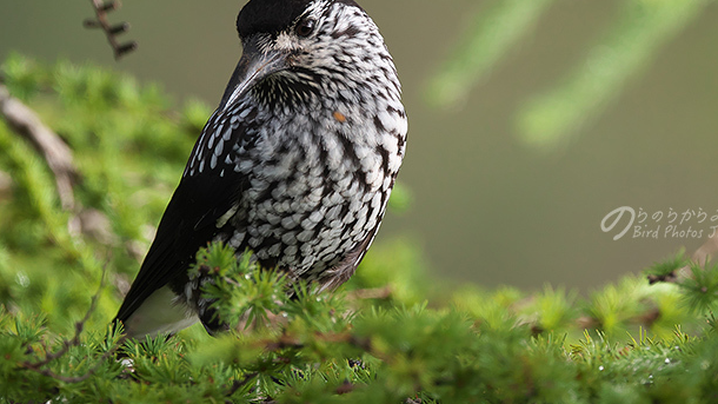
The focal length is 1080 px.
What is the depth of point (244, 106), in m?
0.49
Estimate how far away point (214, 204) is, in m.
0.49
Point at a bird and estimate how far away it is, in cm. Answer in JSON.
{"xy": [283, 158], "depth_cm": 48.1}
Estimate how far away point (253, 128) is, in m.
0.49
